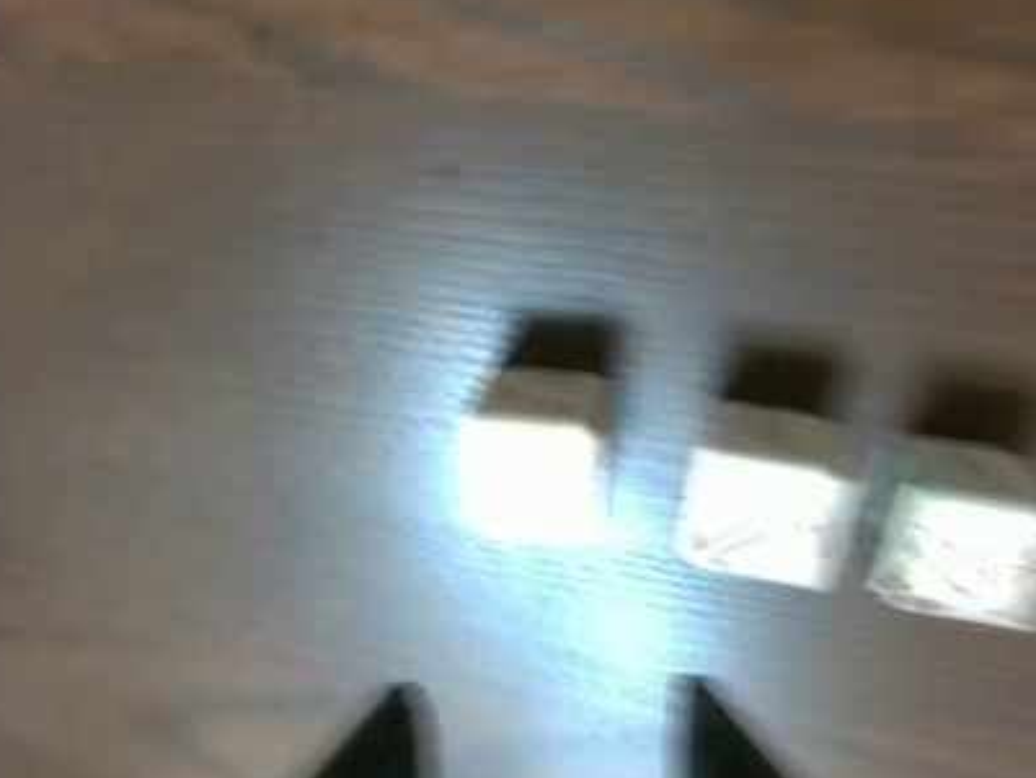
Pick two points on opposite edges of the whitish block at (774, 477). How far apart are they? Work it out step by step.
Real size: about 4.0 cm
Edge pixels: (756, 578), (787, 411)
Size in the image = sqrt((787 - 756)^2 + (578 - 411)^2) = 170 px
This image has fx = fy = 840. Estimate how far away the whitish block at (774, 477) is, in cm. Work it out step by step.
Distance from the camera = focal length * real size / size in the image = 840 * 4.0 / 170 = 19.8 cm
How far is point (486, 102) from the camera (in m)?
0.19
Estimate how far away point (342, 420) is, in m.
0.23
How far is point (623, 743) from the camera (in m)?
0.26
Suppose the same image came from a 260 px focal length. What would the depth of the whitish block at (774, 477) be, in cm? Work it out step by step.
Distance from the camera = focal length * real size / size in the image = 260 * 4.0 / 170 = 6.1 cm
